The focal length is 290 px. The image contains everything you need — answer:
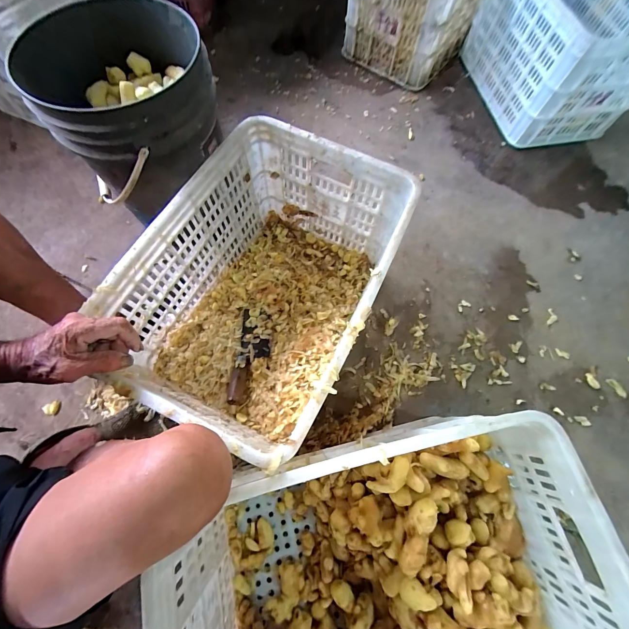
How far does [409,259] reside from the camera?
2.562 ft

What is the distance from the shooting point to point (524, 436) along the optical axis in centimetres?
41.9

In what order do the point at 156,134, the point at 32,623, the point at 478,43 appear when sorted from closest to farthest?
the point at 32,623 → the point at 156,134 → the point at 478,43

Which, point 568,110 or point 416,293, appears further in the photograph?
point 568,110

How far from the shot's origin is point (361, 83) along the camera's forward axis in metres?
1.031

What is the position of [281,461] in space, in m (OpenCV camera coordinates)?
(-0.039, 0.174, 0.336)

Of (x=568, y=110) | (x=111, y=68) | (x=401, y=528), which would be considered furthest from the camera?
(x=568, y=110)

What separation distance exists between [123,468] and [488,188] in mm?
1068

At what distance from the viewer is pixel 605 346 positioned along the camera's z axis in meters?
0.717

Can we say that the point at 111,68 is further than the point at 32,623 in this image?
Yes

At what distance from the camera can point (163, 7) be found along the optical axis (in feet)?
1.694

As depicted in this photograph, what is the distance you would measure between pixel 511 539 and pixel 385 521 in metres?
0.202

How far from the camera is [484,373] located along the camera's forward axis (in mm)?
680

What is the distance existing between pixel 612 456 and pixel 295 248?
85.9cm

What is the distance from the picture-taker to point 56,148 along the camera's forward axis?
909 millimetres

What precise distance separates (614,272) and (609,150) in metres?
0.456

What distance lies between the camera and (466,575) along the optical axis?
391 millimetres

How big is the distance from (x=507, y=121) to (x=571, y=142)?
0.248 m

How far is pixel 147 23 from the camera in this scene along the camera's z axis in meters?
0.551

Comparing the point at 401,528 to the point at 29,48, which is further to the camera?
the point at 29,48

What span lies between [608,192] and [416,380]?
0.882 m

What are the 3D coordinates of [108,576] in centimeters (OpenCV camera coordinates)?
(-16.6, 21.1, 22.8)

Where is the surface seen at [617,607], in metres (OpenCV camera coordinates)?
(0.351, 0.340, 0.333)
